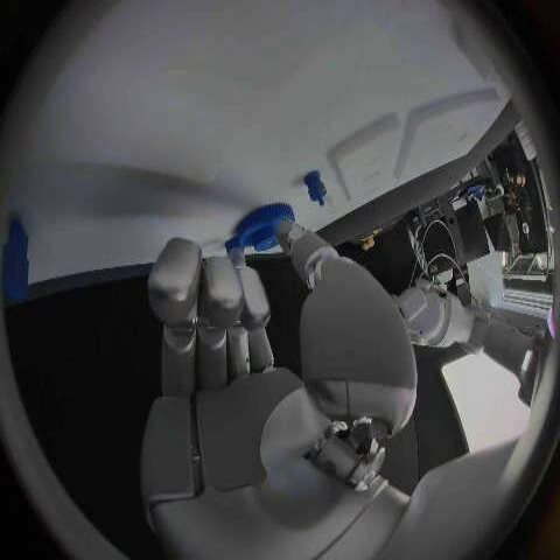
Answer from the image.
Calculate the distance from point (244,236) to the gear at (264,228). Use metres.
0.019 m
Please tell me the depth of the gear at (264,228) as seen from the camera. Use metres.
0.140 m
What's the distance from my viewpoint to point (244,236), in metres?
0.139 m
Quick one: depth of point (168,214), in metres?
0.084 m
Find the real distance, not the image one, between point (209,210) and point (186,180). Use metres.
0.034 m
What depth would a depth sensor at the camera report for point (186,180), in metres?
0.069 m
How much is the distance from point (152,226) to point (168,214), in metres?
0.016 m
